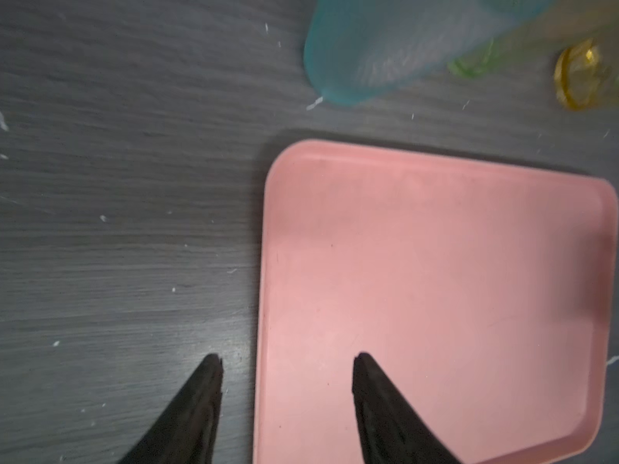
**Question:** my fingertips and the salmon-pink tray near (x=437, y=263), less than 80 millimetres apart? Return a boolean.
**Answer:** false

